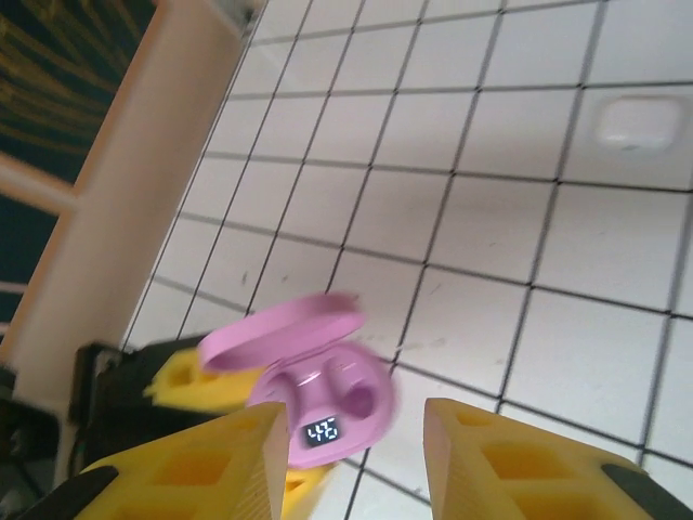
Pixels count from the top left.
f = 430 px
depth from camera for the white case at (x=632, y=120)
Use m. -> 0.353m
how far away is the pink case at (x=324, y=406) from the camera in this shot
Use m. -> 0.152m
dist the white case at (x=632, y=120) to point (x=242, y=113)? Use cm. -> 50.0cm
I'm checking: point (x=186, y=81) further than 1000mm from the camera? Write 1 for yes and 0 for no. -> 0
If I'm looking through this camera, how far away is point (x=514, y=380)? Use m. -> 0.353m
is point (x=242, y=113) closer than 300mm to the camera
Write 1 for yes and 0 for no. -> 0
